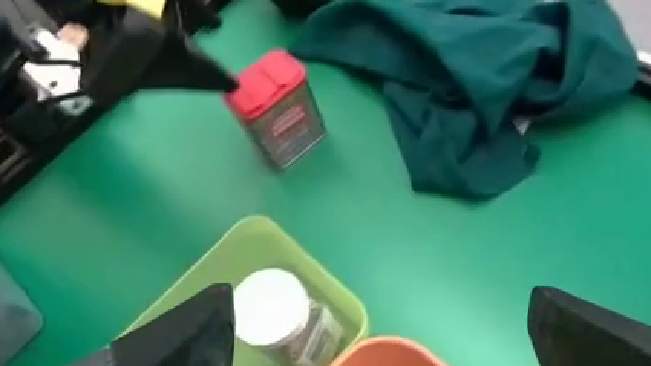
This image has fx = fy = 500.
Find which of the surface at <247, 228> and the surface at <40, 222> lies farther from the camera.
surface at <40, 222>
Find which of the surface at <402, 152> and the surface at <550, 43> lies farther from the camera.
surface at <402, 152>
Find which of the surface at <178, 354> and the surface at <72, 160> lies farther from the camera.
surface at <72, 160>
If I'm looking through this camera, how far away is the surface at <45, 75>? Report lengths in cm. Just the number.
59.8
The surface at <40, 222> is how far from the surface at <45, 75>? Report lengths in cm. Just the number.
18.9
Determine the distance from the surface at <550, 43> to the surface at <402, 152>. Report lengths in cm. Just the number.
14.7
